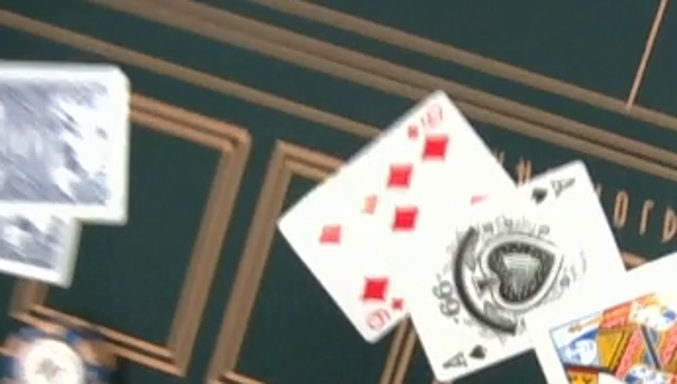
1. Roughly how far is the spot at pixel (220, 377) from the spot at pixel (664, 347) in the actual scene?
It comes to 18.7 centimetres.
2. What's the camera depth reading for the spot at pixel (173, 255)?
Looks like 37.2 centimetres.
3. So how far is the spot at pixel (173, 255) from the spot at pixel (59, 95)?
Around 8.4 centimetres.
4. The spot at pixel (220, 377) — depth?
Close to 36.5 centimetres.
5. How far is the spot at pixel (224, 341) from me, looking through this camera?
I'd estimate 36.6 centimetres.
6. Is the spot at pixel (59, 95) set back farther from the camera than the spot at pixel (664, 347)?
yes
